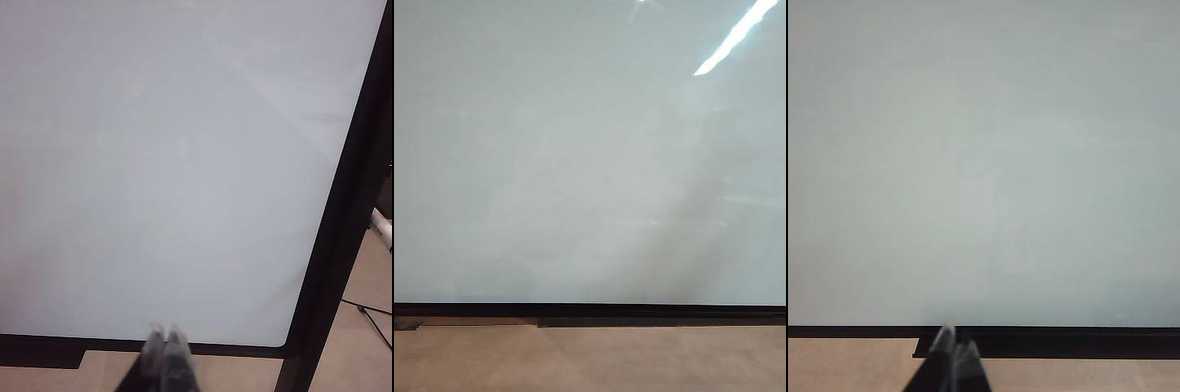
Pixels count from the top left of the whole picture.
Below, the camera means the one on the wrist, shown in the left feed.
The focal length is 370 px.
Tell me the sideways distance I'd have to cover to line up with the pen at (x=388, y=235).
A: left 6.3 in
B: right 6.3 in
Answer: B
